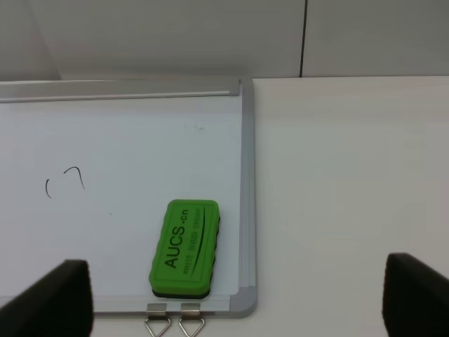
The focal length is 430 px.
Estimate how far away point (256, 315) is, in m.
0.400
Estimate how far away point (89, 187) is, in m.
0.521
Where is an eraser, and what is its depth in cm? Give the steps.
Location: (186, 247)
Edge pixels: (157, 244), (214, 252)
Apparent size = sqrt((214 - 157)^2 + (252 - 244)^2) = 58 px
Actual size ≈ 5.9 cm
Distance from the camera = focal length * actual size / apparent size = 430 * 5.9 / 58 = 43.7 cm
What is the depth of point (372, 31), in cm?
62.7
